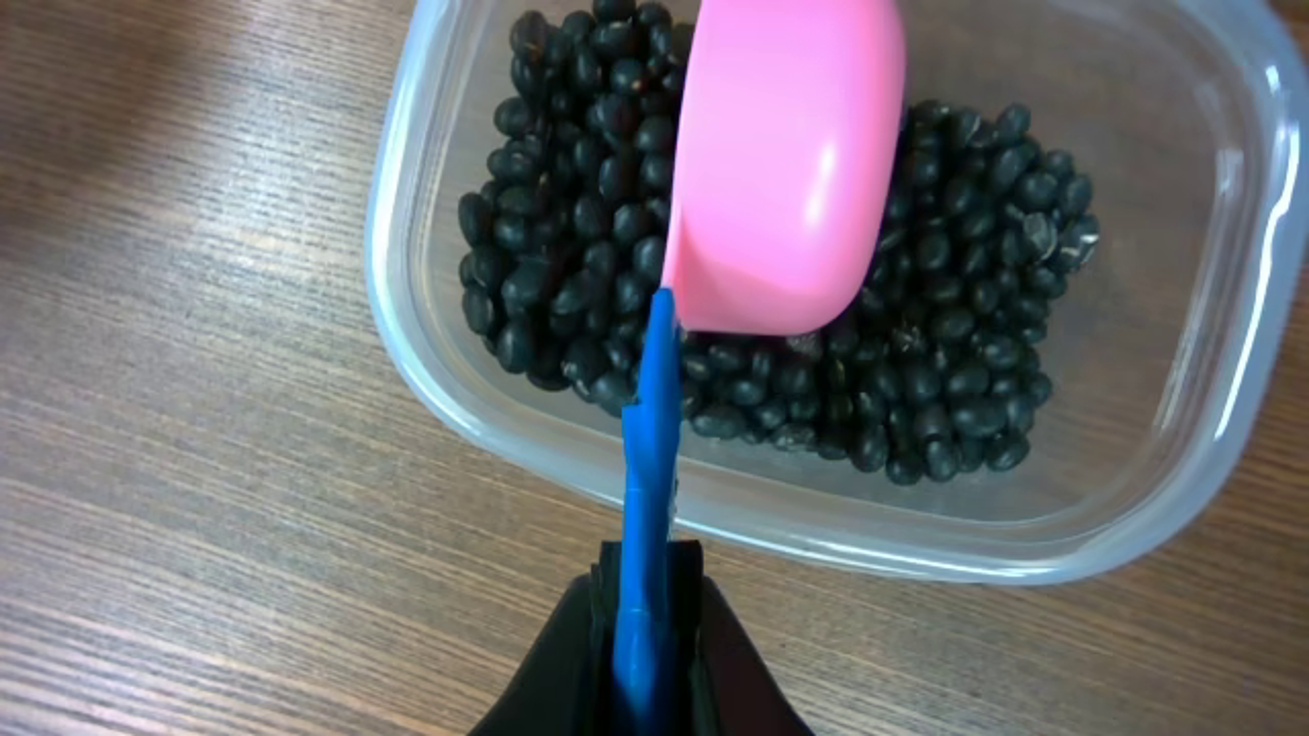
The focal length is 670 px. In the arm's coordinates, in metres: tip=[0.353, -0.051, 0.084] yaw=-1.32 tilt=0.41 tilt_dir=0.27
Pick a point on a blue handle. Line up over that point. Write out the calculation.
Blue handle: pixel (651, 671)
Where the gripper would land: (646, 610)
Error right in the picture ≈ 0.001 m
Error up in the picture ≈ 0.003 m
Picture right, in the arm's axes = (cos(yaw), sin(yaw)) = (cos(-1.32), sin(-1.32)) = (0.248, -0.969)
Picture up, in the arm's axes = (-sin(yaw), cos(yaw)) = (0.969, 0.248)
Move = error right * picture right + error up * picture up = 0.001 * (0.248, -0.969) + 0.003 * (0.969, 0.248) = (0.003, 0.000) m
New position = tip + move = (0.353, -0.051) + (0.003, 0.000) = (0.356, -0.051) m
Distance to move = sqrt(0.003^2 + 0.000^2) = 0.003 m
Already lined up (within 0.02 m)? 0.003 < 0.02, so yes
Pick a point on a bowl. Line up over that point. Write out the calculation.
Bowl: pixel (1160, 88)
Where the gripper would land: (646, 610)
Error right in the picture ≈ 0.143 m
Error up in the picture ≈ 0.113 m
Picture right, in the arm's axes = (cos(yaw), sin(yaw)) = (cos(-1.32), sin(-1.32)) = (0.248, -0.969)
Picture up, in the arm's axes = (-sin(yaw), cos(yaw)) = (0.969, 0.248)
Move = error right * picture right + error up * picture up = 0.143 * (0.248, -0.969) + 0.113 * (0.969, 0.248) = (0.145, -0.111) m
New position = tip + move = (0.353, -0.051) + (0.145, -0.111) = (0.498, -0.162) m
Distance to move = sqrt(0.145^2 + (-0.111)^2) = 0.183 m
Already lined up (within 0.02 m)? 0.183 >= 0.02, so no
